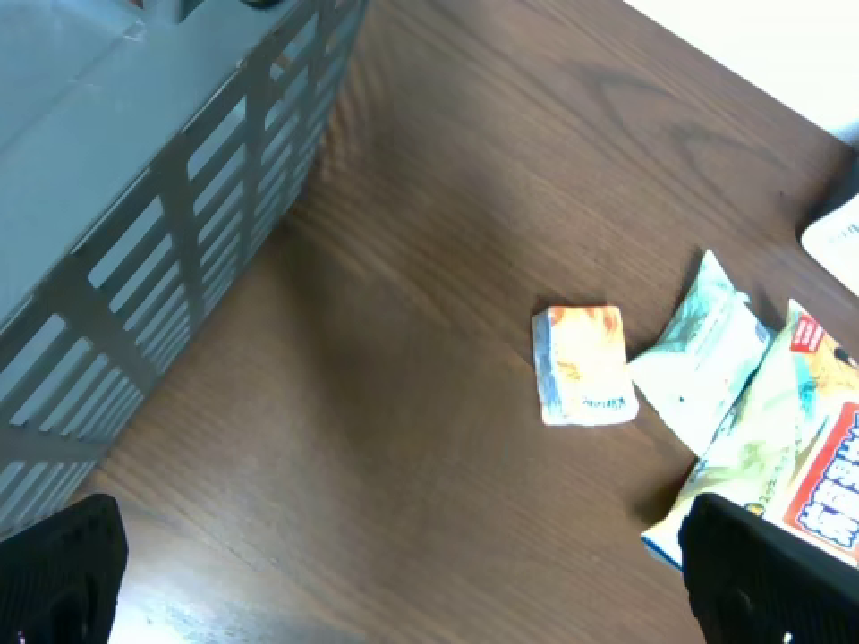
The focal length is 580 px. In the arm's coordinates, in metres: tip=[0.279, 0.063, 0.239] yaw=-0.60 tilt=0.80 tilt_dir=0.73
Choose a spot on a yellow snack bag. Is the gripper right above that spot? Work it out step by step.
Yellow snack bag: at (820, 448)
Where the gripper would land: (289, 517)
Offset right in the picture ~ 0.316 m
Offset up in the picture ~ 0.041 m
Picture right, in the arm's axes = (cos(yaw), sin(yaw)) = (cos(-0.60), sin(-0.60)) = (0.825, -0.565)
Picture up, in the arm's axes = (-sin(yaw), cos(yaw)) = (0.565, 0.825)
Move = offset right * picture right + offset up * picture up = 0.316 * (0.825, -0.565) + 0.041 * (0.565, 0.825) = (0.284, -0.145) m
New position = tip + move = (0.279, 0.063) + (0.284, -0.145) = (0.563, -0.082) m
Distance to move = sqrt(0.284**2 + (-0.145)**2) = 0.319 m
Lined up (within 0.02 m)? 0.319 >= 0.02, so no
